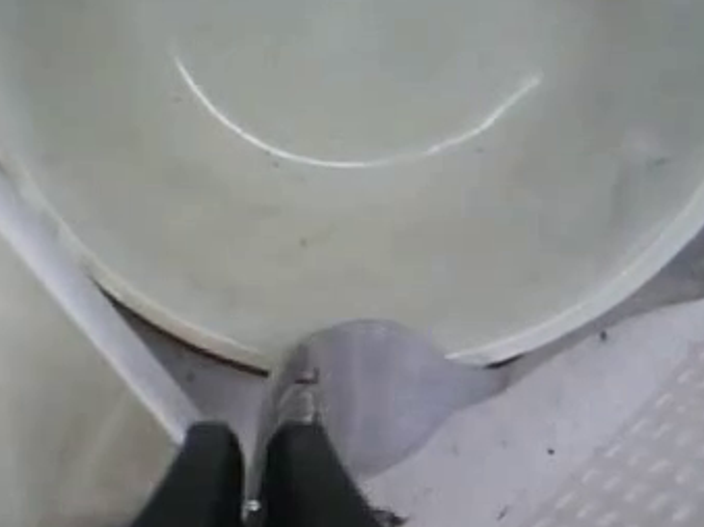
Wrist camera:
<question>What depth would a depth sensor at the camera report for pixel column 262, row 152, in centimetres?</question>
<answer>~20.1 cm</answer>
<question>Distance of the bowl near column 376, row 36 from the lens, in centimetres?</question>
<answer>~20.6 cm</answer>
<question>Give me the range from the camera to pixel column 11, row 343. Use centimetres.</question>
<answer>~21.3 cm</answer>
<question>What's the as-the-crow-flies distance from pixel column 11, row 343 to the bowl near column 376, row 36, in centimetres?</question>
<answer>~10.0 cm</answer>
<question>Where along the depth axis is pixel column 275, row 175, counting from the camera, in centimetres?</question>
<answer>~20.0 cm</answer>
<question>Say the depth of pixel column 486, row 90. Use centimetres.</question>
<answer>~20.4 cm</answer>
